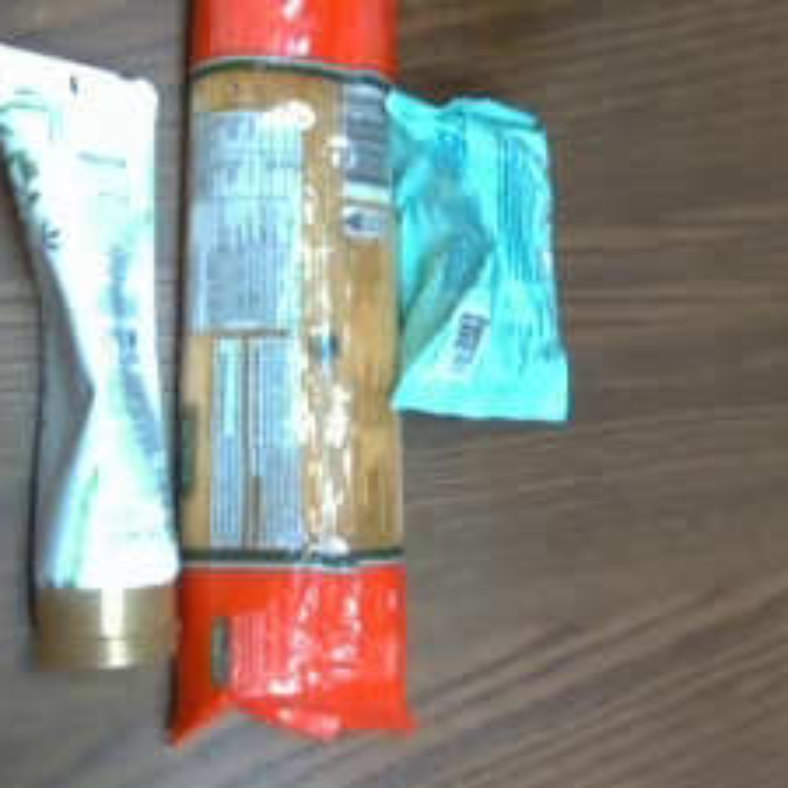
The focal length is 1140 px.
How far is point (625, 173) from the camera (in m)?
0.502
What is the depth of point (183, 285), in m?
0.420
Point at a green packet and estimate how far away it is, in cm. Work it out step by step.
Position in the image: (485, 337)
Edges: (476, 98), (480, 417)
Size in pixels = sqrt((480 - 476)^2 + (417 - 98)^2) = 319 px
Physical size: about 12.4 cm
Depth = focal length * physical size / size in pixels = 1140 * 12.4 / 319 = 44.3 cm
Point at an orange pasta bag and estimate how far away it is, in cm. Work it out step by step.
Position in the image: (288, 425)
Edges: (183, 332), (397, 332)
Size in pixels = 397 - 183 = 214 px
Physical size: about 7.9 cm
Depth = focal length * physical size / size in pixels = 1140 * 7.9 / 214 = 42.1 cm
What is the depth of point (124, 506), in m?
0.374
